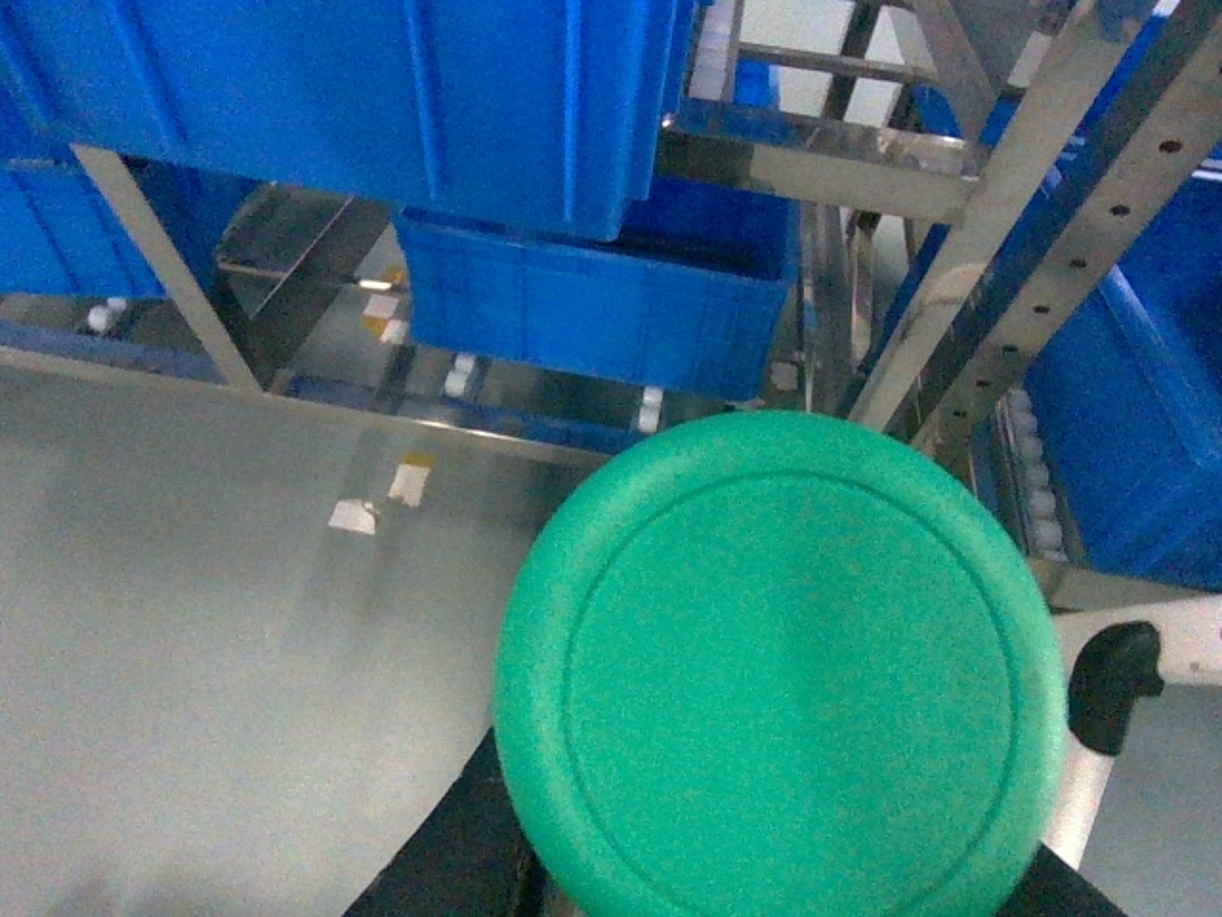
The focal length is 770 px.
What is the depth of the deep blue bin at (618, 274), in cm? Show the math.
Actual size ≈ 40.6 cm
Edge pixels: (400, 237), (782, 303)
Apparent size = √((782 - 400)² + (303 - 237)²) = 388 px
Distance from the camera = focal length × actual size / apparent size = 770 × 40.6 / 388 = 80.6 cm
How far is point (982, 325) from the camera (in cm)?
66.1
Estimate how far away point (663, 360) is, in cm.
87.2
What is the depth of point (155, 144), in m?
0.379
